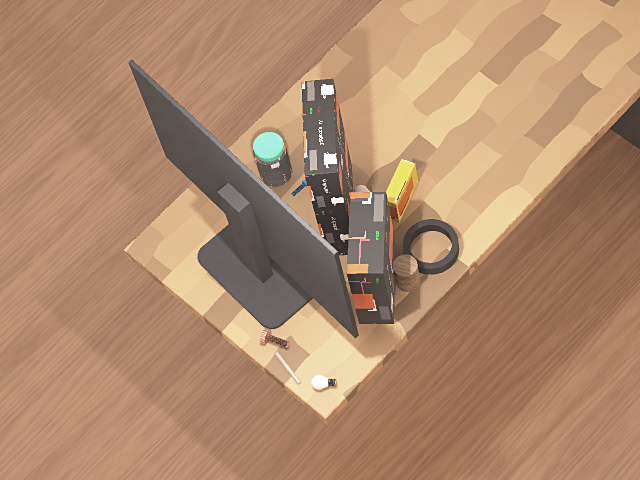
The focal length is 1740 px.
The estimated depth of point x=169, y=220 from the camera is 10.5 feet.
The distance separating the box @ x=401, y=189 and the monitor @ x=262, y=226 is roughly 1.0 feet.
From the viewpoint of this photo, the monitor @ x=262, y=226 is 9.6 feet away.
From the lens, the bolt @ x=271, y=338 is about 10.0 feet away.
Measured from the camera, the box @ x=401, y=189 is 10.2 feet away.
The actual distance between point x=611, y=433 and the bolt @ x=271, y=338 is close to 3.0 feet.
